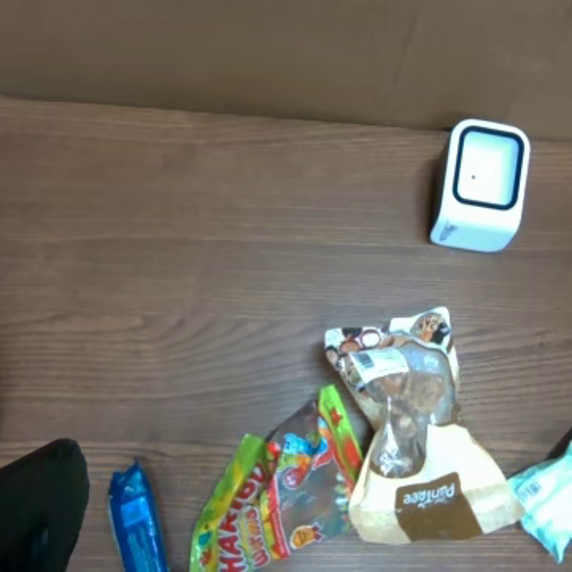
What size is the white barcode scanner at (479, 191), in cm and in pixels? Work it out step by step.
Real size ≈ 13.9 cm
Edge pixels: (471, 250), (490, 122)
Apparent size = sqrt((490 - 471)^2 + (250 - 122)^2) = 129 px
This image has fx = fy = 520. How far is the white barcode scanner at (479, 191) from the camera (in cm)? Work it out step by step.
Distance from the camera = focal length * real size / apparent size = 520 * 13.9 / 129 = 56.0 cm
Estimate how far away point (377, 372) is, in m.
0.482
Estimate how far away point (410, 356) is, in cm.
50.1
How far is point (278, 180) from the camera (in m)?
0.597
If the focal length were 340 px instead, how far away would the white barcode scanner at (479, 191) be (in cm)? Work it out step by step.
Distance from the camera = focal length * real size / apparent size = 340 * 13.9 / 129 = 36.6 cm
